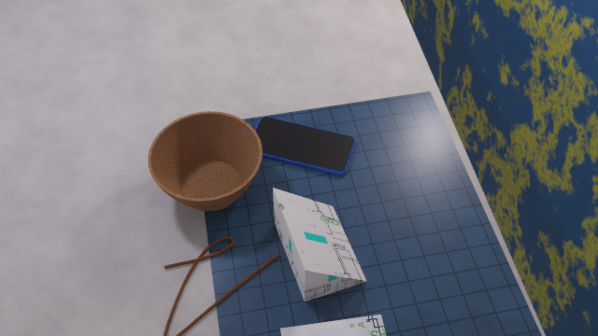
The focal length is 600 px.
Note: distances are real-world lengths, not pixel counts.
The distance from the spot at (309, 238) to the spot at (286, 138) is 21.6 cm.
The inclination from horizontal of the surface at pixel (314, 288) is 90 degrees.
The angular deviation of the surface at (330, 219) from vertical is 45 degrees.
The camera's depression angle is 53 degrees.
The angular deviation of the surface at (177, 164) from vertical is 27 degrees.
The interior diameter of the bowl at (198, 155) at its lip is 14.6 cm.
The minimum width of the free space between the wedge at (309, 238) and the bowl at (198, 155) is 3.6 cm.
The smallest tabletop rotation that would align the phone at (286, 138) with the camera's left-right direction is 17 degrees.
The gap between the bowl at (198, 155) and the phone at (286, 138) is 2.6 cm.
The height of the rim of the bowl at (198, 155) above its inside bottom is 7.3 cm.
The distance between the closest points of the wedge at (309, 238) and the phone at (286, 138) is 5.4 cm.
